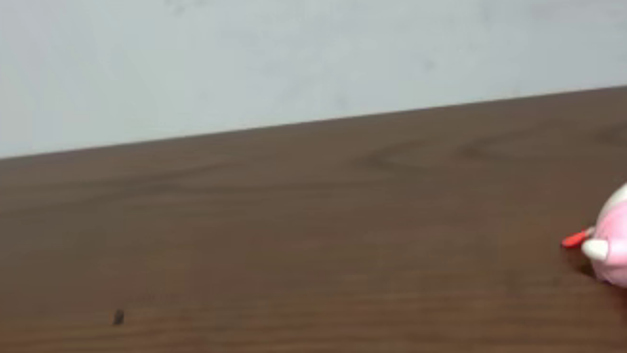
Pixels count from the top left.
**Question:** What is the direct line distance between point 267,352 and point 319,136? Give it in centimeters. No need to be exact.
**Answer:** ~28 cm.

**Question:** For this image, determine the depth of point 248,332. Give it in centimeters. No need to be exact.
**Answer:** ~37 cm.

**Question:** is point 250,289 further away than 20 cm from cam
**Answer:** Yes.

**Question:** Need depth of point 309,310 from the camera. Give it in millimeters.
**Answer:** ~380 mm.

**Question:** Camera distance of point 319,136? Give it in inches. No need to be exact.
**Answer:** ~24 in.

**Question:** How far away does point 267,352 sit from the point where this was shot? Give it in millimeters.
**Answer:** ~355 mm.

